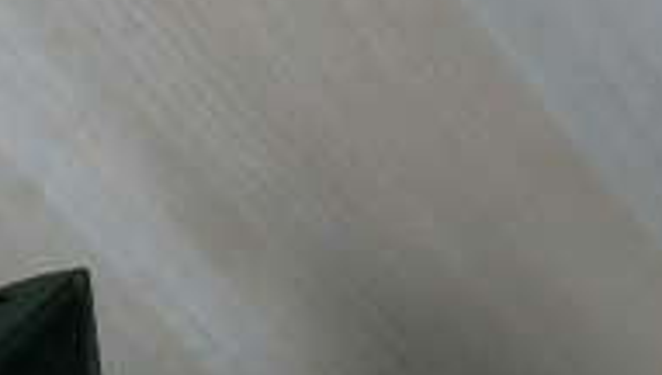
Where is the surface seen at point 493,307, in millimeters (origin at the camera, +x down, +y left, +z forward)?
(23, -32, 143)

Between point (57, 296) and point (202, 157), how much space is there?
6.2 cm

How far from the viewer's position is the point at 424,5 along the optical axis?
14.0 cm

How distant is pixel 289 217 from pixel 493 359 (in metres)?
0.048

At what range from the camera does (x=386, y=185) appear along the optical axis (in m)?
0.143

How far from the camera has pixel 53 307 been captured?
0.083 m

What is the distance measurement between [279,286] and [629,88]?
76 millimetres

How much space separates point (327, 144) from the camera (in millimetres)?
143

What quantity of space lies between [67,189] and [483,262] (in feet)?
0.261

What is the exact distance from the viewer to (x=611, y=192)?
0.140 meters

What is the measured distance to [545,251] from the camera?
5.58 inches

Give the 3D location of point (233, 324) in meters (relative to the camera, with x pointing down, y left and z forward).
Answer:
(0.027, 0.018, 0.146)

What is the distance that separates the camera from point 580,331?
14.2 centimetres

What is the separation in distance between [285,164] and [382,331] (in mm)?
37

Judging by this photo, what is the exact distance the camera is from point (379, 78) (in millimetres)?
141

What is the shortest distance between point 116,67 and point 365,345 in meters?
0.070

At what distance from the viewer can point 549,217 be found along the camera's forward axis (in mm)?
141

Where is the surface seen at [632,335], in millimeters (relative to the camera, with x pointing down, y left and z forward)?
(29, -59, 142)
